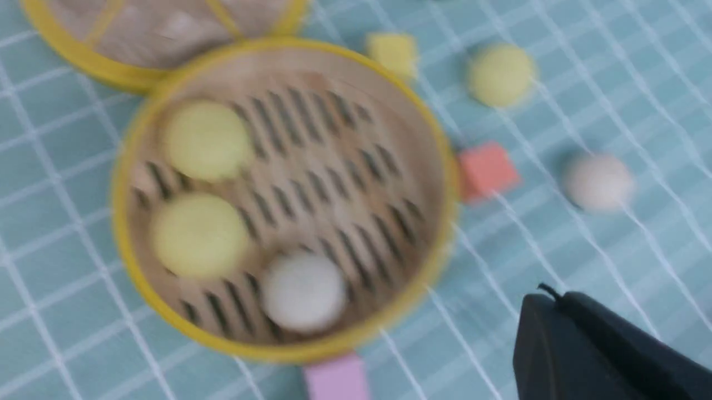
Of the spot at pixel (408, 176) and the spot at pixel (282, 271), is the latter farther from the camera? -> Nope
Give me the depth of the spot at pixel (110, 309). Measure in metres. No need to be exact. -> 0.34
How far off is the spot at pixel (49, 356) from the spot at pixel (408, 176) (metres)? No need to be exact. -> 0.27
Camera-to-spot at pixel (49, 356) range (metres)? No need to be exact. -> 0.32
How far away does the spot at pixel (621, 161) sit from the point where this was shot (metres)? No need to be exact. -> 0.44
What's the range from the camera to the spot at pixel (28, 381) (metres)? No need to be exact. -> 0.32
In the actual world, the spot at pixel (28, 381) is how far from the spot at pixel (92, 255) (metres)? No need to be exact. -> 0.09
